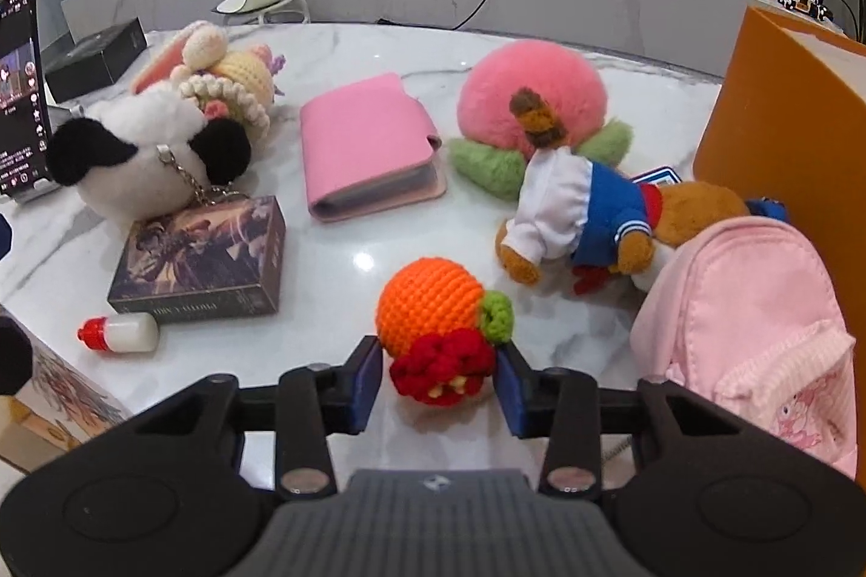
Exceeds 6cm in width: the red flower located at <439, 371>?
no

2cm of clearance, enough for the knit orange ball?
no

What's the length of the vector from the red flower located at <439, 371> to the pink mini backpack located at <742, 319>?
It's about 9.4cm.

